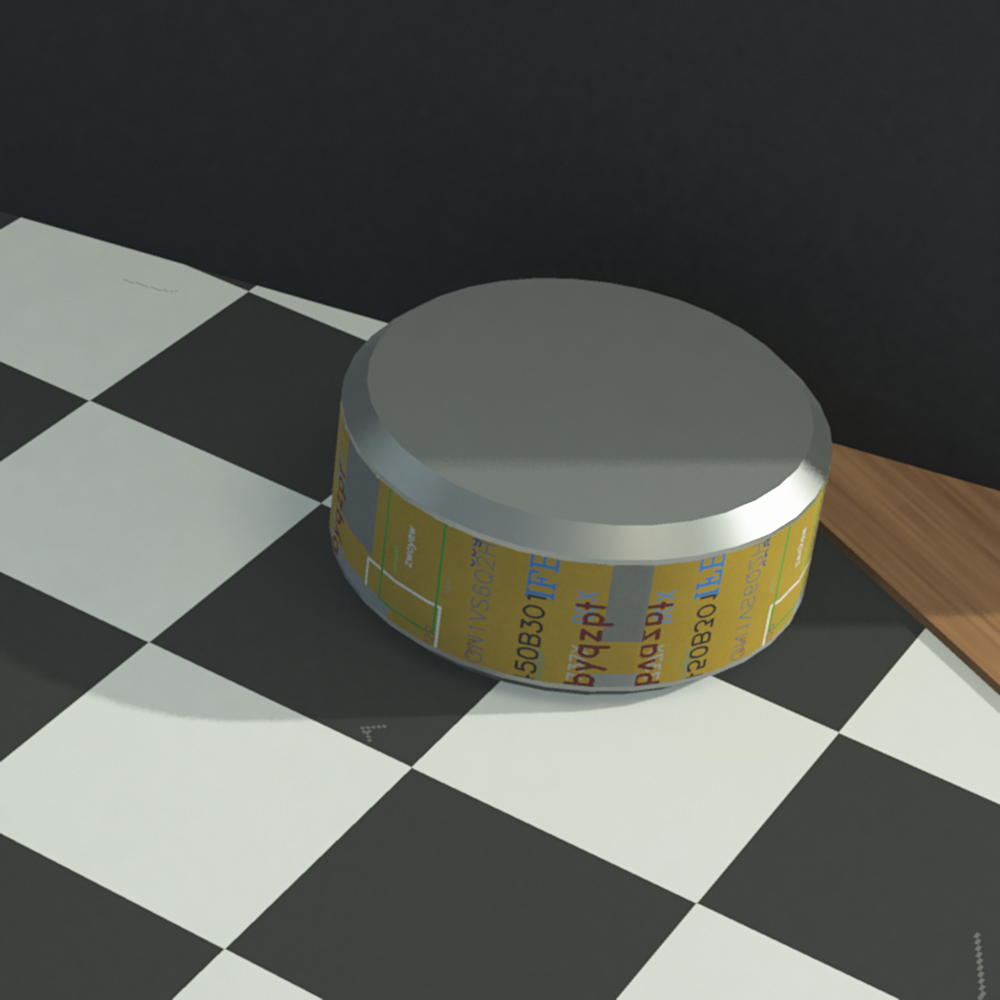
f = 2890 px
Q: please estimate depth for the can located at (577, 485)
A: The can located at (577, 485) sits 47.2 centimetres from the camera.
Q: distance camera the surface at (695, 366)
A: The camera's distance to the surface at (695, 366) comes out to 50.7 centimetres.
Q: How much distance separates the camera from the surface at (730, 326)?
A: The distance between the lens and the surface at (730, 326) is 51.9 centimetres.
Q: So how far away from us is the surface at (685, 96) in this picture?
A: The camera sees the surface at (685, 96) at a depth of 52.6 centimetres.
